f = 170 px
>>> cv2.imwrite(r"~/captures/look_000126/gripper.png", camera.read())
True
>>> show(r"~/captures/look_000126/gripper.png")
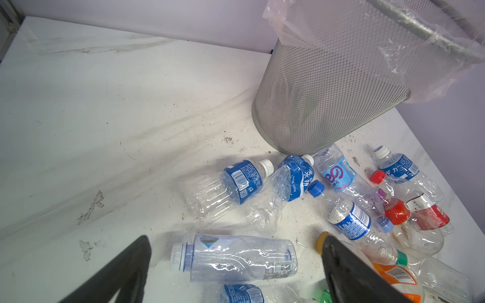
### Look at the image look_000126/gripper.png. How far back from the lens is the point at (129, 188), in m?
0.283 m.

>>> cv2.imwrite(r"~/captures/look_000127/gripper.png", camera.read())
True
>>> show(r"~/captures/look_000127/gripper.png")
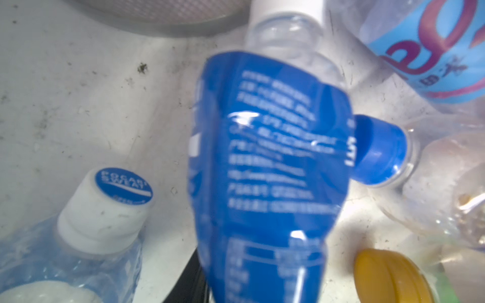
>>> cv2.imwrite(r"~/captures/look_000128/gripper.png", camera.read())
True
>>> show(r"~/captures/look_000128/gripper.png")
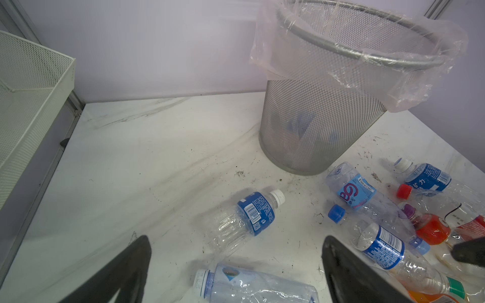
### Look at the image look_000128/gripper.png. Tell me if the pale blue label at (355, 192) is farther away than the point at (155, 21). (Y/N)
N.

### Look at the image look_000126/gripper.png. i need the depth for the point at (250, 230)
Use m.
0.306 m.

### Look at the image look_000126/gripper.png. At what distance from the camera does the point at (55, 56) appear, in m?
0.351 m.

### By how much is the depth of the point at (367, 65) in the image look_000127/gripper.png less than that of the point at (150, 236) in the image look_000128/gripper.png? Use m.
0.217 m.

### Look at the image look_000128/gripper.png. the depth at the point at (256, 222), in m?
0.296 m.

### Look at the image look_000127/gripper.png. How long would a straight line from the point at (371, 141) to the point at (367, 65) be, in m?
0.057 m.

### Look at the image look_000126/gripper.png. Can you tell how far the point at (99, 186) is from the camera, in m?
0.271 m.

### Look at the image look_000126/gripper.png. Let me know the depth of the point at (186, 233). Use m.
0.277 m.

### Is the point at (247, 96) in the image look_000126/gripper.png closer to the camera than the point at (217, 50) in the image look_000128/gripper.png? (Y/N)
Y.

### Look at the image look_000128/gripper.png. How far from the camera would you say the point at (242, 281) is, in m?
0.273 m.

